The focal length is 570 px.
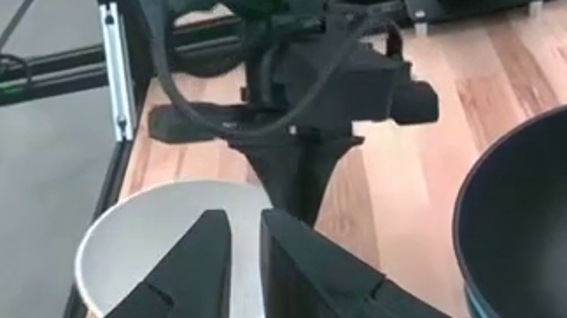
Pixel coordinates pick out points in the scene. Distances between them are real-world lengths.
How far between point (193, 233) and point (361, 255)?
0.358 metres

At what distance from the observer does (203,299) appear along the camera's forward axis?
0.069 meters

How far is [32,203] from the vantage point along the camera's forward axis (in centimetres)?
173.9

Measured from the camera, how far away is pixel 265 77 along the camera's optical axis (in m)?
0.342

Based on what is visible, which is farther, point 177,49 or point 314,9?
point 177,49

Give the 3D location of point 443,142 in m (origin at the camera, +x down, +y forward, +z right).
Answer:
(-0.015, 0.504, 0.130)

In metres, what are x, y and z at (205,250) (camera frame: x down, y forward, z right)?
(0.014, 0.085, -0.012)

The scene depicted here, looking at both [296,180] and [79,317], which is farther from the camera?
[79,317]

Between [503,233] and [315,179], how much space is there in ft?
0.356

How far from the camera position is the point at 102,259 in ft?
1.288

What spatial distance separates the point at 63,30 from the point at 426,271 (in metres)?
2.610

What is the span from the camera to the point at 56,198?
173.9 cm

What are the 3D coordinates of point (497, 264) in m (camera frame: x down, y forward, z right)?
(0.053, 0.315, 0.107)

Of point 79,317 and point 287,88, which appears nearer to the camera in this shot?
point 287,88

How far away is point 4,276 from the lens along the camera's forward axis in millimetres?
1541

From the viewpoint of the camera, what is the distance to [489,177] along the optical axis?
12.68 inches

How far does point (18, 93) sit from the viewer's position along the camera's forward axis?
2.266ft

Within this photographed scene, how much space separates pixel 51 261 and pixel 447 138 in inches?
52.87

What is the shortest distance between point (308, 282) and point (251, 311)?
346 millimetres

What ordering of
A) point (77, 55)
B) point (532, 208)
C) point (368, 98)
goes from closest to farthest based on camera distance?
1. point (368, 98)
2. point (532, 208)
3. point (77, 55)

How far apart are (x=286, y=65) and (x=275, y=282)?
246 millimetres

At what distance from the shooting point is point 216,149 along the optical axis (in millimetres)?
553

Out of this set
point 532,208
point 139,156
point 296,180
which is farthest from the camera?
point 139,156
